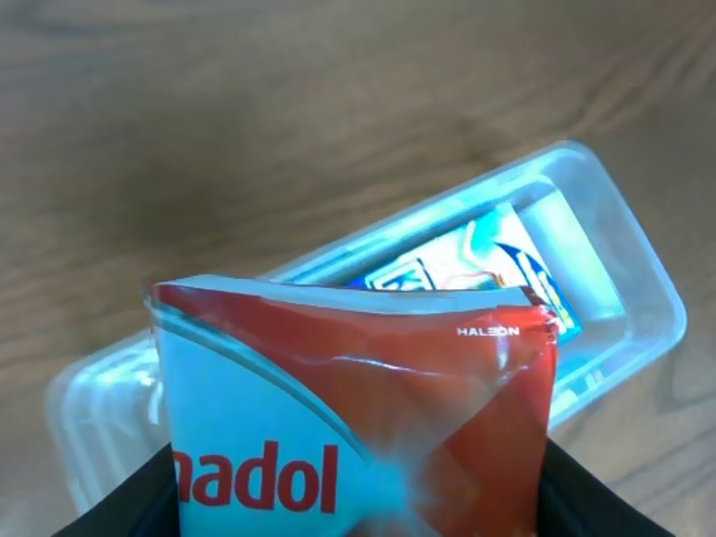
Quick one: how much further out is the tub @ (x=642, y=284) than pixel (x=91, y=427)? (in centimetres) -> Around 6.9 centimeters
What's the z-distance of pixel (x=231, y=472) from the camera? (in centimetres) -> Around 6.9 centimeters
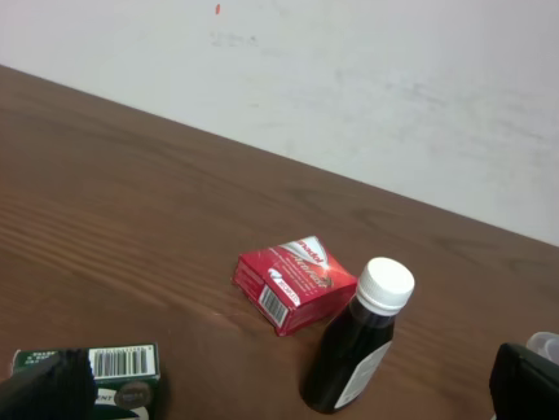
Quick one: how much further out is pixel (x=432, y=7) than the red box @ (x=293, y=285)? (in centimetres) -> Around 18.8 centimeters
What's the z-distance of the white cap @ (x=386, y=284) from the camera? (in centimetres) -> Around 24.0 centimeters
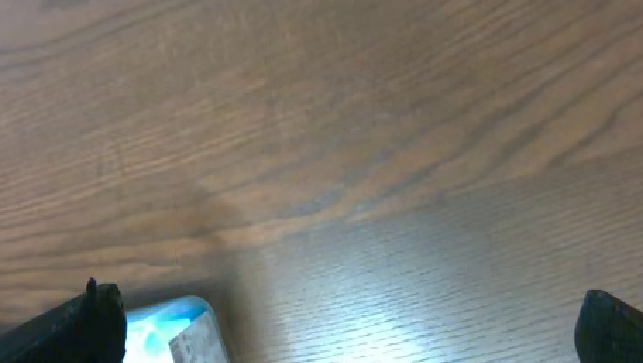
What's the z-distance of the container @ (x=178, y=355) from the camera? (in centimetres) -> Around 32.5 centimeters
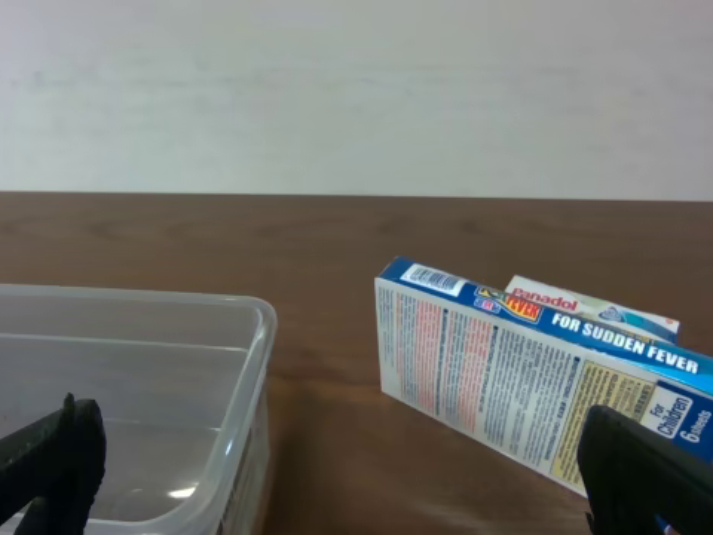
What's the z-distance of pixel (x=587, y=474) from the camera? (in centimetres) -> Around 9.5 centimeters
